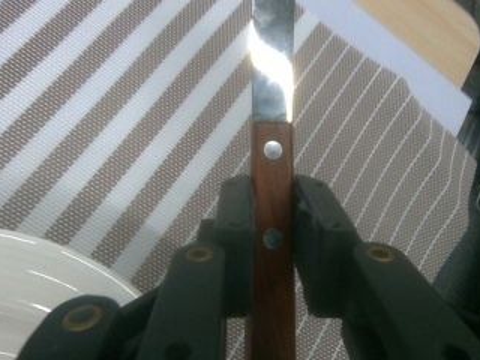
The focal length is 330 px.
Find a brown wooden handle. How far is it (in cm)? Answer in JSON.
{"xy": [270, 329], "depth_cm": 8.2}
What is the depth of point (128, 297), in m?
0.129
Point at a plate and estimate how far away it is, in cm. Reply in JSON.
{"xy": [3, 273], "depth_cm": 12.4}
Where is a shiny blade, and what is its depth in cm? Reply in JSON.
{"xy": [279, 44], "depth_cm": 9.1}
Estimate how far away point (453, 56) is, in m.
0.273
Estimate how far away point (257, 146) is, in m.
0.090
